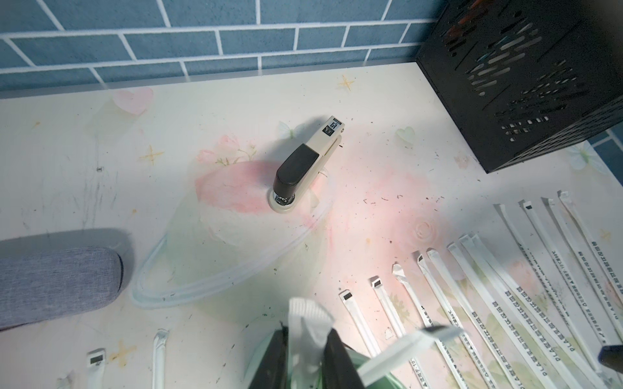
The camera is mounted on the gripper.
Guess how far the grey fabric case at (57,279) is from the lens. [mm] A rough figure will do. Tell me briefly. I'd estimate 197 mm.
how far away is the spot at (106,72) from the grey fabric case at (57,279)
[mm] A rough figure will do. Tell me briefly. Around 286 mm, point to point.
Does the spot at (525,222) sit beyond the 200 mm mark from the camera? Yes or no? Yes.
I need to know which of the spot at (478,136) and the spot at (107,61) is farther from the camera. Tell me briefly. Looks like the spot at (478,136).
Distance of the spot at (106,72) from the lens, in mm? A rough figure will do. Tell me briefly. It's roughly 322 mm from the lens.
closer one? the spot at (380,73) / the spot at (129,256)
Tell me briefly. Should be the spot at (129,256).
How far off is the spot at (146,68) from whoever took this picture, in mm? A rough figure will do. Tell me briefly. 333 mm from the camera.
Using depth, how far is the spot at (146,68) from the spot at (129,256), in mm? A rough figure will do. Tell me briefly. It comes to 270 mm.
